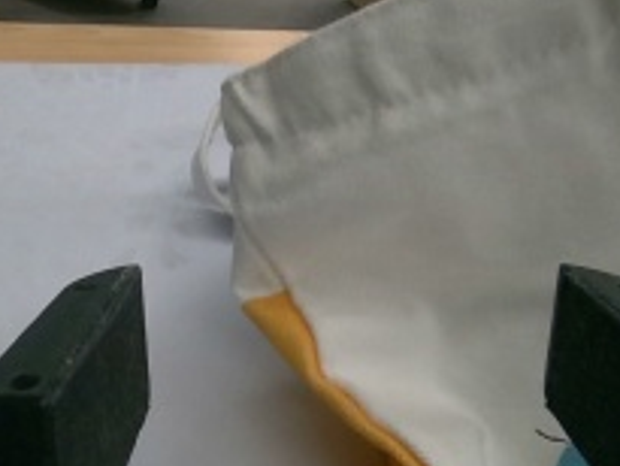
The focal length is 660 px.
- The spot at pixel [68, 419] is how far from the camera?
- 71 mm
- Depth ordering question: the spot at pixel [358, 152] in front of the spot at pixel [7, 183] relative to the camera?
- Yes
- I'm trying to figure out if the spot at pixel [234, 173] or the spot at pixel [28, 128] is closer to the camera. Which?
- The spot at pixel [234, 173]
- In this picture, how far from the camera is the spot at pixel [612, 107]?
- 161 mm
